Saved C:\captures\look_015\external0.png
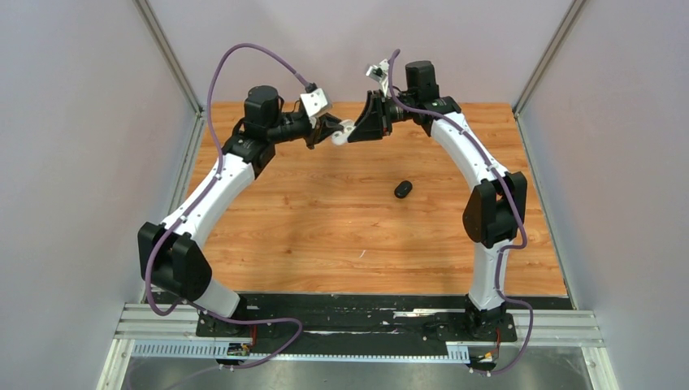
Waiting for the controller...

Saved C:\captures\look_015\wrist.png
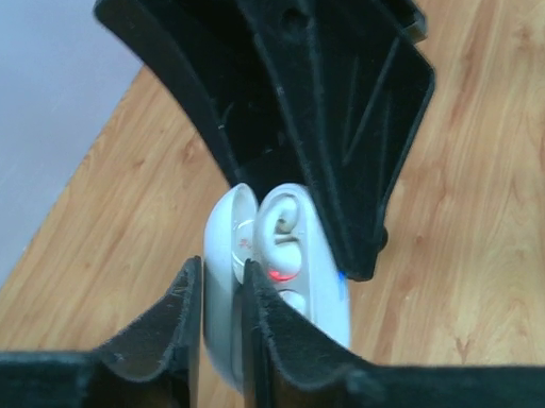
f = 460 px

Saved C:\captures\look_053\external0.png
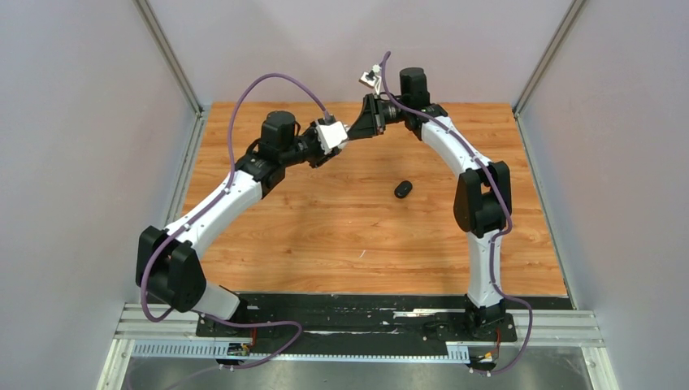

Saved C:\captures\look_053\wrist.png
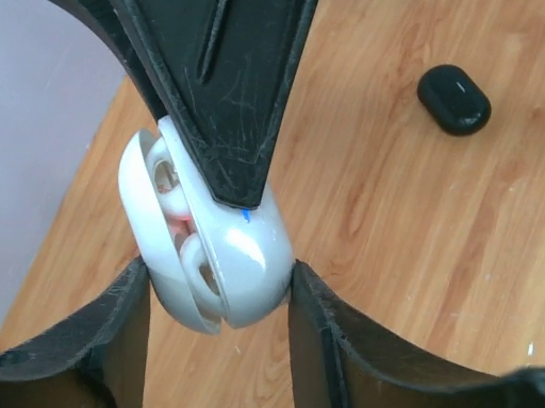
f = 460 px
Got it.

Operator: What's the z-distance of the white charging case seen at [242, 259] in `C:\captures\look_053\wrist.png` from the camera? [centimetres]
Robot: Roughly 12.7cm.
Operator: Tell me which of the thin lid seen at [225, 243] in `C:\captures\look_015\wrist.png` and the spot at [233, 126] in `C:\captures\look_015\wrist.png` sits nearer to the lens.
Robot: The thin lid seen at [225, 243] in `C:\captures\look_015\wrist.png`.
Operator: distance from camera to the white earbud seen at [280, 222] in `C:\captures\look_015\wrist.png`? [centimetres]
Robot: Roughly 15.1cm.
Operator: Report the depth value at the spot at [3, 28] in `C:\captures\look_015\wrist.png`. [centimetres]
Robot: Roughly 46.8cm.
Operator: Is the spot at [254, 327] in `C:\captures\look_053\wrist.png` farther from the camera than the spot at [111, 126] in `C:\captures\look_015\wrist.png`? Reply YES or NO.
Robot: NO.
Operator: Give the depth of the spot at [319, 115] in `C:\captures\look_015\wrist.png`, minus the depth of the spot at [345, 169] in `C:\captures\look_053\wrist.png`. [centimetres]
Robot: -28.1cm.
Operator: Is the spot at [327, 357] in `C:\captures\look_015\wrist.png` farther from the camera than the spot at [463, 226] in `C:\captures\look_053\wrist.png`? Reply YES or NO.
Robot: NO.
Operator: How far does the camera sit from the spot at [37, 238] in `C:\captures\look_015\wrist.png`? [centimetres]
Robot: Roughly 55.7cm.
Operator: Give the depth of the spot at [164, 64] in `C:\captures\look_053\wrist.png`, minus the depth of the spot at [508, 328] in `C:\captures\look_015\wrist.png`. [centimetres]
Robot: -30.4cm.
